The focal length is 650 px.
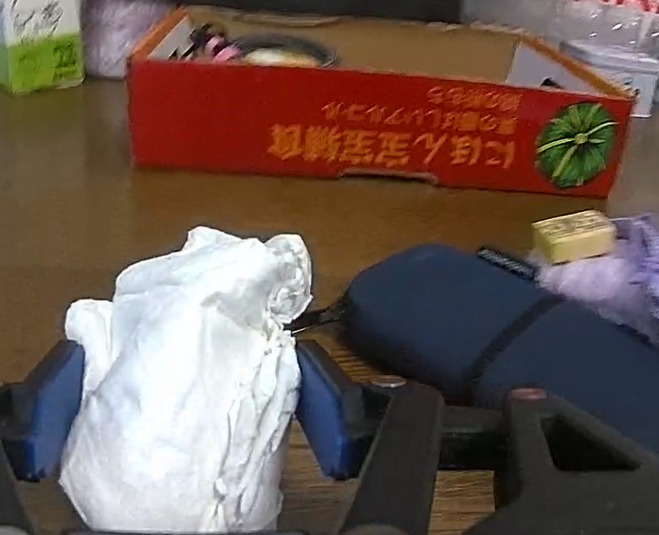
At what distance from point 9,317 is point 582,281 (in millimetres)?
233

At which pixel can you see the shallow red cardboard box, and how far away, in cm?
[375, 131], 38.2 cm

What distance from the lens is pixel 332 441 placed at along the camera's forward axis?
119 mm

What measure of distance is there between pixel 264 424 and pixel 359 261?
0.189m

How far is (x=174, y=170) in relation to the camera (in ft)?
1.280

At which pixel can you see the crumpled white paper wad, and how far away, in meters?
(192, 382), 0.126 meters

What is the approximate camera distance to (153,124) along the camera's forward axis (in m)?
0.370

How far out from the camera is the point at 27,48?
0.499 metres

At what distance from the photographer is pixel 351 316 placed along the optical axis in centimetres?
24.4

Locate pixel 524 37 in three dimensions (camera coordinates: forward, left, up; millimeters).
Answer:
(562, -191, 207)

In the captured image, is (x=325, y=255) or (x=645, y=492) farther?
(x=325, y=255)

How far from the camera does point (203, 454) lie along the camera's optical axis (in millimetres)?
121

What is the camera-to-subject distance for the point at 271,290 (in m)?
0.154

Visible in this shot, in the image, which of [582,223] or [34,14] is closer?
[582,223]

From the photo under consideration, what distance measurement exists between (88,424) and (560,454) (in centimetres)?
9.0

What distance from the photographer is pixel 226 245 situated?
158 mm

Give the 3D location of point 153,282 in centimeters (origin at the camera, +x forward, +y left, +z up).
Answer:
(14.8, 4.1, -0.4)

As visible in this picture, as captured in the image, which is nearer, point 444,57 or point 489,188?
point 489,188

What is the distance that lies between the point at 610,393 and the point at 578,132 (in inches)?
9.50
